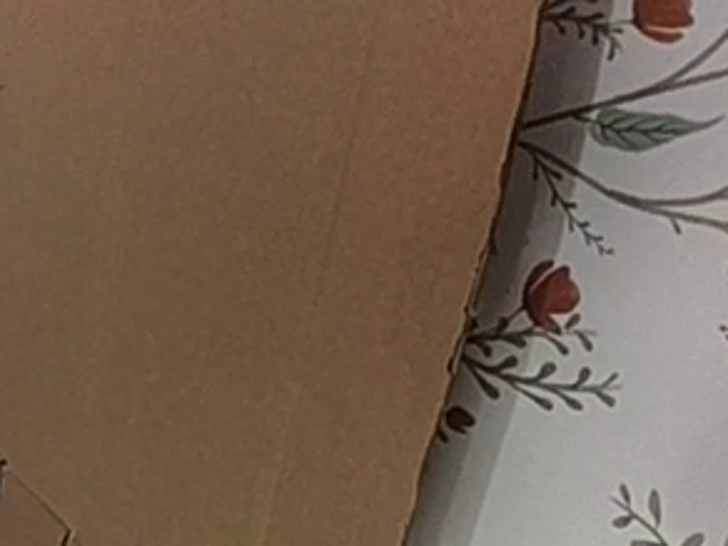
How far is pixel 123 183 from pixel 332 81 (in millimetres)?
85

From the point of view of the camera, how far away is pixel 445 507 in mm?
163

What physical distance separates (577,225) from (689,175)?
0.074 ft

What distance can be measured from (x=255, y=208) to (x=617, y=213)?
3.47 inches

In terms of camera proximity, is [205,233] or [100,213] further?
[100,213]

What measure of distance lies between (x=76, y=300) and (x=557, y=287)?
0.162 metres

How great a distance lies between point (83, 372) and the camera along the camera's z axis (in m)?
0.251

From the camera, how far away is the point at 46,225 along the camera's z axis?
0.267 metres

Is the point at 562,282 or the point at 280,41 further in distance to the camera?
the point at 280,41

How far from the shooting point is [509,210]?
156mm

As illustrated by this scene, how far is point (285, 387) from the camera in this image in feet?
0.613

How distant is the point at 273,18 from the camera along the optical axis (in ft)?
0.637

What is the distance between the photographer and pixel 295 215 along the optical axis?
0.614 feet

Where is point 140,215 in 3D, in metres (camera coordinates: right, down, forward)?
(-0.061, -0.016, 0.230)

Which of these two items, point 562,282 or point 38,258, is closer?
point 562,282

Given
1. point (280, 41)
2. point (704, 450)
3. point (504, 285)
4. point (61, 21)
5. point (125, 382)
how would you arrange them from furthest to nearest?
1. point (61, 21)
2. point (125, 382)
3. point (280, 41)
4. point (504, 285)
5. point (704, 450)

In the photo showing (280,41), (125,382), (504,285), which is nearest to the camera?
(504,285)

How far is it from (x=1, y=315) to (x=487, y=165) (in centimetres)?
21.9

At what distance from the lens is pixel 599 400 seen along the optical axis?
14.2 centimetres

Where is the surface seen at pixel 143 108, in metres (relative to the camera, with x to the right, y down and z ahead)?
(-0.060, -0.047, 0.231)

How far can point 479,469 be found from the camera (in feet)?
0.519

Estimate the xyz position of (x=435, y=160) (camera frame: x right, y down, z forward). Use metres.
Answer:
(0.013, -0.020, 0.154)
